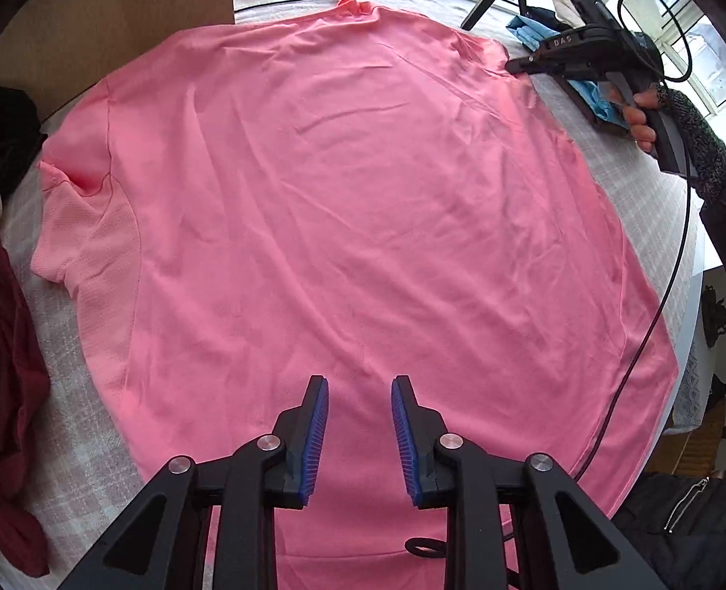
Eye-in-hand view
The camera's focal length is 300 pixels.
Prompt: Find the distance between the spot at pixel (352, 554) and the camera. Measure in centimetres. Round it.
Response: Approximately 13 centimetres

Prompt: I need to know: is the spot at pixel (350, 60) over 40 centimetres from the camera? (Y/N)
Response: N

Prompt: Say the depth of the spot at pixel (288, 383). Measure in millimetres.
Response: Approximately 149 millimetres

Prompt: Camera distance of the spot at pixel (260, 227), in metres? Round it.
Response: Approximately 0.16 metres

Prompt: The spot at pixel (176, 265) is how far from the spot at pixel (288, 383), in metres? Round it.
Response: Approximately 0.09 metres

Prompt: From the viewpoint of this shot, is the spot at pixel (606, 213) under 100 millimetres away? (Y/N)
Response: N

